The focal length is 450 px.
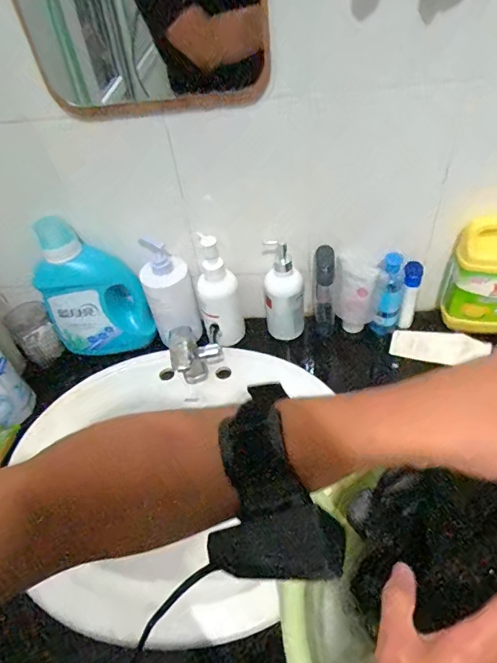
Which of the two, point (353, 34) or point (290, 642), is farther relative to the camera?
point (353, 34)

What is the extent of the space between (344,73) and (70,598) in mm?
764

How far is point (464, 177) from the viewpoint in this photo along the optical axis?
2.214 feet

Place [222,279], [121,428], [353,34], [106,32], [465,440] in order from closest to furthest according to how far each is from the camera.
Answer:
[465,440] < [121,428] < [353,34] < [222,279] < [106,32]

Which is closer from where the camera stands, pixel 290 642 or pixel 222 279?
pixel 290 642

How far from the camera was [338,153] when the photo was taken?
660 millimetres

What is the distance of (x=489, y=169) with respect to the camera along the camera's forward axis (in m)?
0.66

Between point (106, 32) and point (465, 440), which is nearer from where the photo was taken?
point (465, 440)

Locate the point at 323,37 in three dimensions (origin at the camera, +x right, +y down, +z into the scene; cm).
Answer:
(8.9, -34.7, 53.5)

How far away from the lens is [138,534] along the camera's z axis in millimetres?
287

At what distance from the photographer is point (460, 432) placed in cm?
21.2

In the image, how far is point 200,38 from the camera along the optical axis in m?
0.96

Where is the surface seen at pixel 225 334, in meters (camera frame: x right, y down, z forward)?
(-0.041, 0.005, 0.801)

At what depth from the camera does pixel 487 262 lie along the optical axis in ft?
2.28

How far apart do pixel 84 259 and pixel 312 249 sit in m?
0.38

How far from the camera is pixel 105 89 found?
1.67 metres

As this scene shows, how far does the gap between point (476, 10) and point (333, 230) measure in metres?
0.33

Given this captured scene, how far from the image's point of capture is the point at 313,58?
21.82 inches

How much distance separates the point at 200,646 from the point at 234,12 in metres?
1.16

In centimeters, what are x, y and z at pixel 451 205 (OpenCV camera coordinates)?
(31.6, -19.6, 70.4)

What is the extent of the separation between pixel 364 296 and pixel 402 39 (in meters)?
0.37

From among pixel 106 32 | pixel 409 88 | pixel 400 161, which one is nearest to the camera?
pixel 409 88

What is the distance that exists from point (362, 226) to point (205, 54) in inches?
23.99
